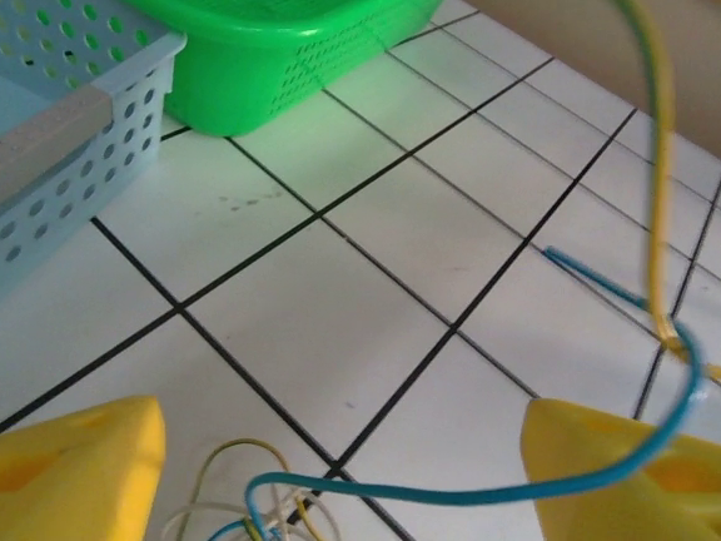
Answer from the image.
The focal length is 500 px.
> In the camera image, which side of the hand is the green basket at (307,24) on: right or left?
left
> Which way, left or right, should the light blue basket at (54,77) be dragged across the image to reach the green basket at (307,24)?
right
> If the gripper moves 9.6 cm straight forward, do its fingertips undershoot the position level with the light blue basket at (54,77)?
yep
